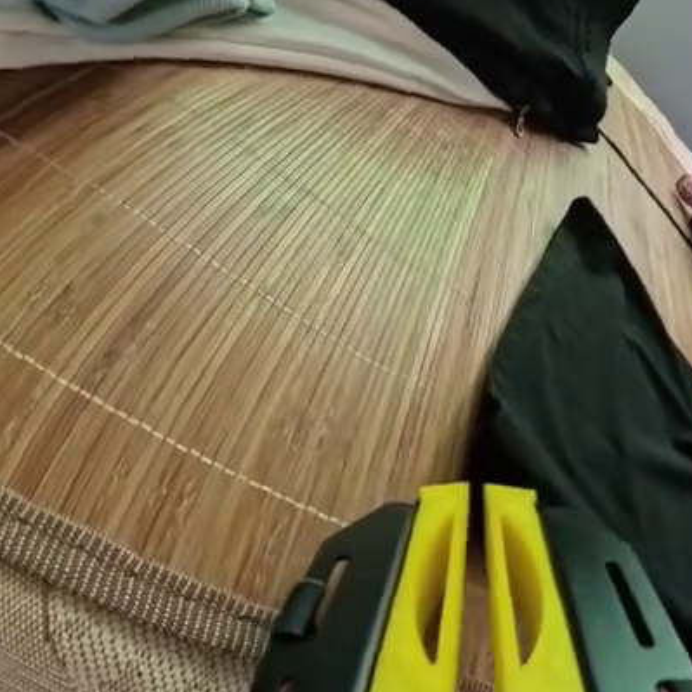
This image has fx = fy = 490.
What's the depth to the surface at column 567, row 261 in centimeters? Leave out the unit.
35.2
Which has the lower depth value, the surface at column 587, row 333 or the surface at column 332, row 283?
surface at column 332, row 283
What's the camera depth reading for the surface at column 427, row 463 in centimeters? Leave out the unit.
18.3
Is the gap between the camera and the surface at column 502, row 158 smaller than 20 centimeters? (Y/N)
N
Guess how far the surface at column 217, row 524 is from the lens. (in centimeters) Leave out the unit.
13.5
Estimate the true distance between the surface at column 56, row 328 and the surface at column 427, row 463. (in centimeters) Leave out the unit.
13.8
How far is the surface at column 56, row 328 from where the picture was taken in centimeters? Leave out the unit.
14.4
